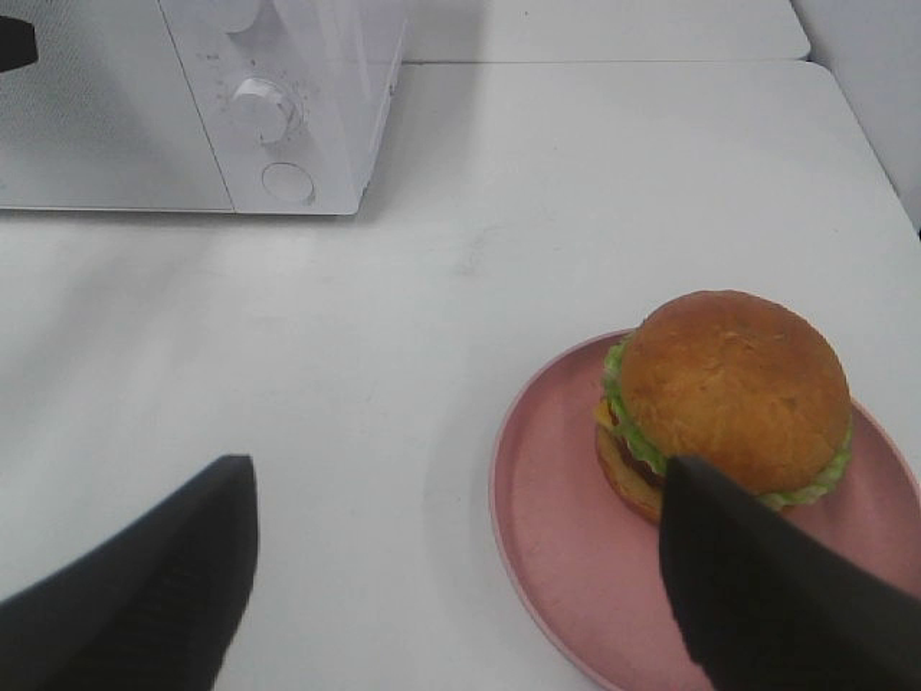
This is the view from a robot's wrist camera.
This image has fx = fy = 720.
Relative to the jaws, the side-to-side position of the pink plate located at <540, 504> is 4.7 centimetres to the right.
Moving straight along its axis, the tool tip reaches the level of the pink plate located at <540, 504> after 21.9 centimetres.
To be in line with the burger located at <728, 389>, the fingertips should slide 11.8 centimetres to the right.
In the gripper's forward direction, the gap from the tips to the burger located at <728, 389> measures 17.3 centimetres.
